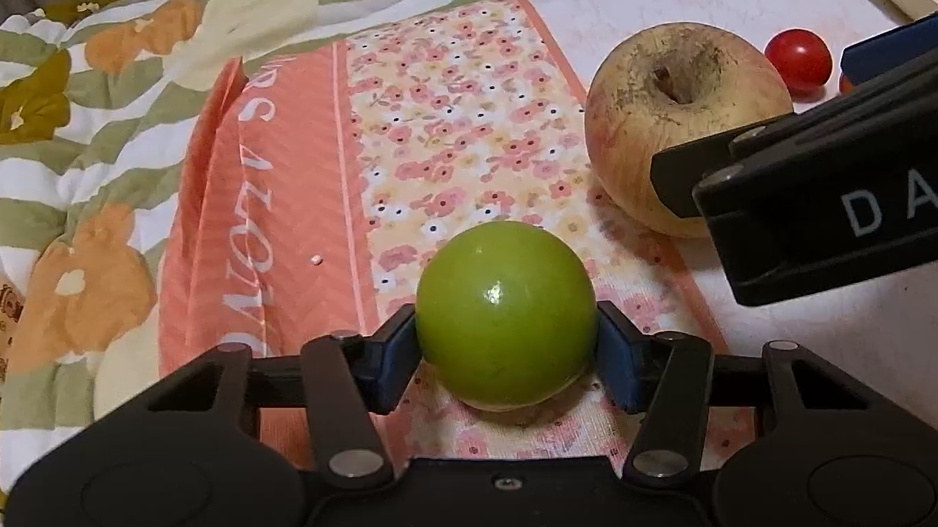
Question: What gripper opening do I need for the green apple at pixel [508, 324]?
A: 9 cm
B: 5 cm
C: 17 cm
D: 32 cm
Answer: B

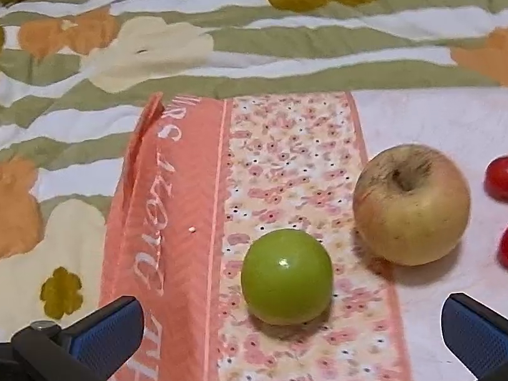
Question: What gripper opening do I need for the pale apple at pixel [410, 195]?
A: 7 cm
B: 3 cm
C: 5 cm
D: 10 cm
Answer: A

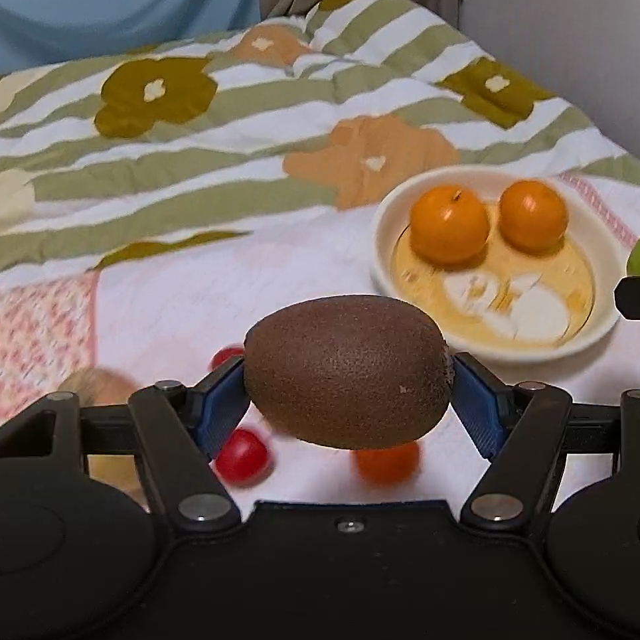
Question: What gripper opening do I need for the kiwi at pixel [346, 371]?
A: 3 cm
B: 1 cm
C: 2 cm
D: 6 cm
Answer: D

